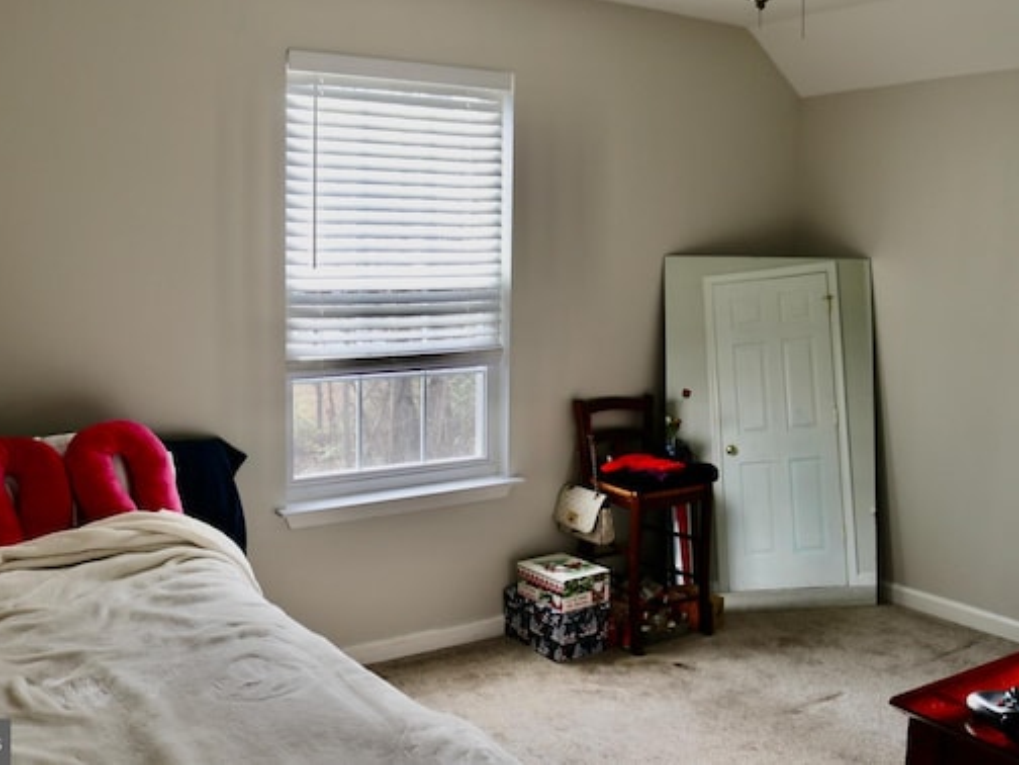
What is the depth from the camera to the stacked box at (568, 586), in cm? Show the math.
Edge pixels: (517, 588), (610, 578)
Actual size across the view: about 35.9 cm
Size in pixels = sqrt((610 - 517)^2 + (588 - 578)^2) = 94 px
Focal length: about 1040 px
Distance = focal length * actual size / size in pixels = 1040 * 35.9 / 94 = 397.2 cm
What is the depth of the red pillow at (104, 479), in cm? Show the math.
Edge pixels: (66, 472), (175, 472)
Actual size across the view: about 31.9 cm
Size in pixels = 175 - 66 = 109 px
Distance = focal length * actual size / size in pixels = 1040 * 31.9 / 109 = 304.4 cm
